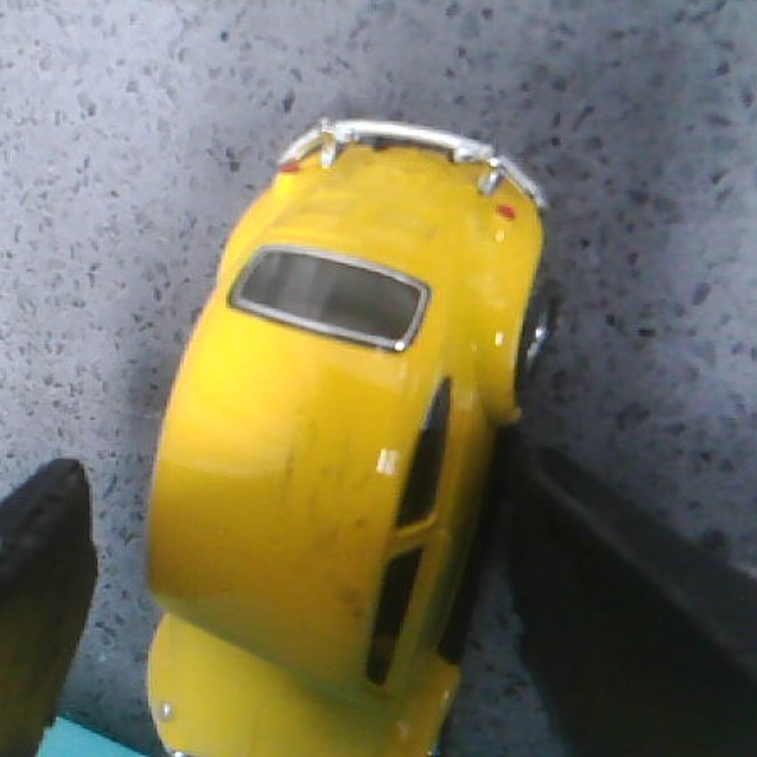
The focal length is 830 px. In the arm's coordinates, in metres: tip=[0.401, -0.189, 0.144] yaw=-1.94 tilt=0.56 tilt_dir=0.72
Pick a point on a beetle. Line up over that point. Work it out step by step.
Beetle: at (331, 454)
Going straight down, the gripper lands at: (293, 554)
Offset right in the picture ≈ 0.011 m
Offset up in the picture ≈ 0.019 m
Picture right, in the arm's axes = (cos(yaw), sin(yaw)) = (cos(-1.94), sin(-1.94)) = (-0.361, -0.933)
Picture up, in the arm's axes = (-sin(yaw), cos(yaw)) = (0.933, -0.361)
Move = offset right × picture right + offset up × picture up = 0.011 × (-0.361, -0.933) + 0.019 × (0.933, -0.361) = (0.014, -0.017) m
Goal = tip + move = (0.401, -0.189) + (0.014, -0.017) = (0.415, -0.206) m
Length of the move = √(0.014² + (-0.017)²) = 0.022 m
Lined up before moving (within 0.02 m)? 0.022 ≥ 0.02, so no
